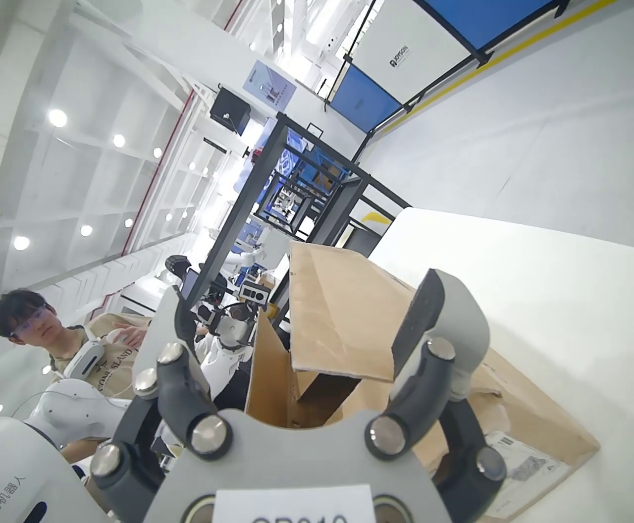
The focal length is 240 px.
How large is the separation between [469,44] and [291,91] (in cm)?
234.1

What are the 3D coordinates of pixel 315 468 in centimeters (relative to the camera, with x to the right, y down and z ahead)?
(0.1, 4.6, 5.2)

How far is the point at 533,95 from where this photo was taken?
128.8 cm

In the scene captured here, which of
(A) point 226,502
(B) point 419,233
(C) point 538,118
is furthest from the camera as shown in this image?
(C) point 538,118

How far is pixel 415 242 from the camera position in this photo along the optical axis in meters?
0.57

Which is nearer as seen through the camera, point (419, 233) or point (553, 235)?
point (553, 235)

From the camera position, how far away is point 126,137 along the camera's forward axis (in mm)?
4001

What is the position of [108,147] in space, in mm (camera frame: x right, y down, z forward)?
(-3364, -1850, 3740)

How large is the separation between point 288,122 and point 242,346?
66.8cm

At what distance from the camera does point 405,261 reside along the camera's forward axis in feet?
1.86

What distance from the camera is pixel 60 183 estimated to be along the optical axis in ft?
10.88

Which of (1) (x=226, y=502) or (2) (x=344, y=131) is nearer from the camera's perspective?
(1) (x=226, y=502)

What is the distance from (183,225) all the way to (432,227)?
20.620 feet

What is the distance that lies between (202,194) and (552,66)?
231.73 inches

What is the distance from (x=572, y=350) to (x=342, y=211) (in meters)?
0.73

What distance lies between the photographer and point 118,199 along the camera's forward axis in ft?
14.49

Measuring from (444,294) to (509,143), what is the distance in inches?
69.66

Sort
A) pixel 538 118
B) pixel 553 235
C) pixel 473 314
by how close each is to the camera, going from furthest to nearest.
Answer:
pixel 538 118 > pixel 553 235 > pixel 473 314

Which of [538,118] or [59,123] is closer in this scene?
[538,118]

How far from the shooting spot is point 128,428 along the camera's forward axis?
6.5 cm

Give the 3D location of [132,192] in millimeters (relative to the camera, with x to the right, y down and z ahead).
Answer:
(-3594, -1325, 4647)

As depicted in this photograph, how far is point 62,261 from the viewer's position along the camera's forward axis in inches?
149.41

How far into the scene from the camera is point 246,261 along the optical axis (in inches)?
69.52
